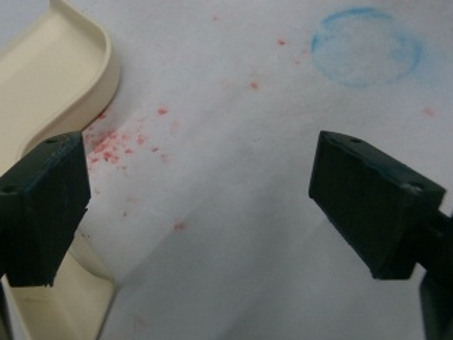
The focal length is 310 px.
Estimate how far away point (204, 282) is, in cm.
11.3
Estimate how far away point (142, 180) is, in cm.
13.7
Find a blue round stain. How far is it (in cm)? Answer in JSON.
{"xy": [365, 53], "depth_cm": 14.0}
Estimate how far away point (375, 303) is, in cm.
9.9
